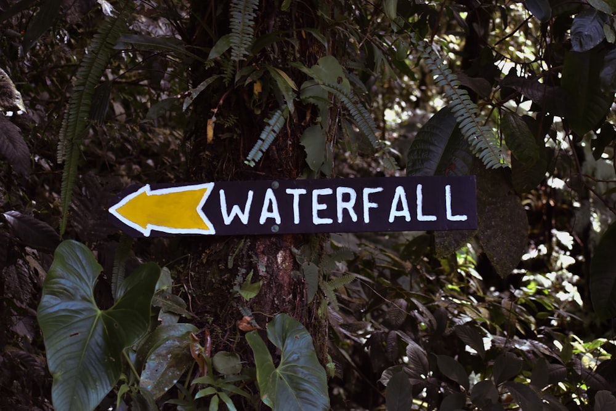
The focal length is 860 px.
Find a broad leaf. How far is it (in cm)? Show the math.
Position in the image: (501, 221)
Endpoints: (491, 171), (509, 273)
Apparent size = √((509 − 491)² + (273 − 171)²) = 104 px
Real size ≈ 22.7 cm
Depth = focal length × real size ÷ apparent size = 860 × 22.7 ÷ 104 = 187.7 cm
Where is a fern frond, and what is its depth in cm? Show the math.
Position in the image: (464, 109)
Endpoints: (414, 35), (499, 167)
Apparent size = √((499 − 414)² + (167 − 35)²) = 157 px
Real size ≈ 28.7 cm
Depth = focal length × real size ÷ apparent size = 860 × 28.7 ÷ 157 = 157.2 cm
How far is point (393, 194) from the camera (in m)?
1.56
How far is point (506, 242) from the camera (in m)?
1.87
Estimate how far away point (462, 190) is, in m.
1.55
